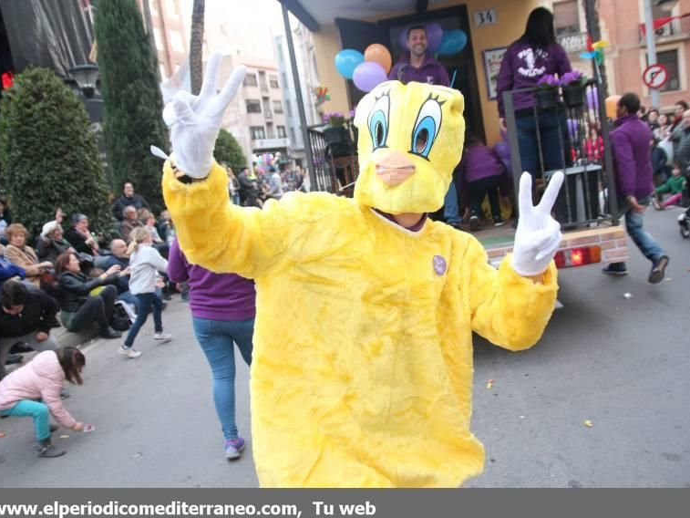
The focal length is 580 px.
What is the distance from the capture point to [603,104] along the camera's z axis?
517 cm

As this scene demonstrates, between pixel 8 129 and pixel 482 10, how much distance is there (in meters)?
7.61

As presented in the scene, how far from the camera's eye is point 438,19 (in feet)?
22.8

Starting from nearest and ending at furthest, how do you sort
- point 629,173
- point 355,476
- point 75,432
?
point 355,476 < point 75,432 < point 629,173

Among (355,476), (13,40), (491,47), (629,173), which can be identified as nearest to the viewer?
(355,476)

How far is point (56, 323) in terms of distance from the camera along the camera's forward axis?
237 inches

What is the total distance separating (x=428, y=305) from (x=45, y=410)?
12.4ft

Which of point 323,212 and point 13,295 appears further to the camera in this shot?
point 13,295

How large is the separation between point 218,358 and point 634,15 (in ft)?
115

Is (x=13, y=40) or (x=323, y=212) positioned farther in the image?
(x=13, y=40)

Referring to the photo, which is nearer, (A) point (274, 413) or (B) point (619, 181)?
(A) point (274, 413)

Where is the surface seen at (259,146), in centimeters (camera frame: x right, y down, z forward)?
(-936, -1230, 6368)

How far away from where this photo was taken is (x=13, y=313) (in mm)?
5347

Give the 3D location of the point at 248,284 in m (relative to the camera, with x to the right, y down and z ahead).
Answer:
(-0.60, 0.16, 3.63)

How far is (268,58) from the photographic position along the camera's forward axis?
69.2m

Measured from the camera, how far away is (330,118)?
613 centimetres

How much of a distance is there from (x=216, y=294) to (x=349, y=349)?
2.05 m

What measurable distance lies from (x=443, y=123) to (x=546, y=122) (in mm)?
4126

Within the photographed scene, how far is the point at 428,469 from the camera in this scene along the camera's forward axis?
5.99ft

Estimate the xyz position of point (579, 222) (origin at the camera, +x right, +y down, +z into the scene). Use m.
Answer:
(2.10, -0.32, 5.21)

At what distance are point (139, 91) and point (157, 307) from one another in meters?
8.89

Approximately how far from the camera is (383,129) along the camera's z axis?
1.84 m

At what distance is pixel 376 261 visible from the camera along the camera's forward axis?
5.78 ft
